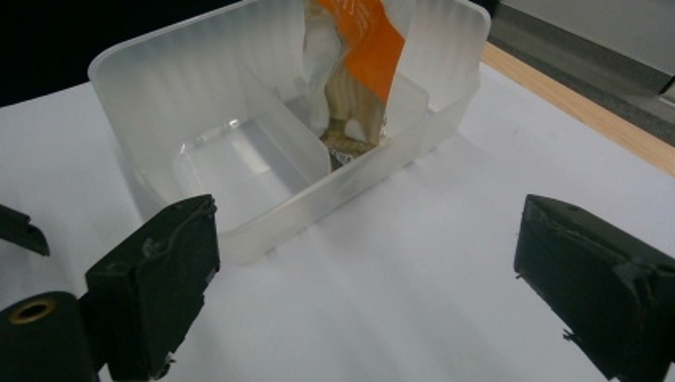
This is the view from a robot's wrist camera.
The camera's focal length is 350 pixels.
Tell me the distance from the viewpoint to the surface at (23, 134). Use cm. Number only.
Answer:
30.8
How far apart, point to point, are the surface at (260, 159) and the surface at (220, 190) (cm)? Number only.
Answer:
4.0
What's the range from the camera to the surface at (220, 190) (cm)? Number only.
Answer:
26.1
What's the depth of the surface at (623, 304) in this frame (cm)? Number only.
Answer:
6.2
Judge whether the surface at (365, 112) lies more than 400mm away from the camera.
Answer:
No.
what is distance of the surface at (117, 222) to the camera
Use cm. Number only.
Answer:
24.7
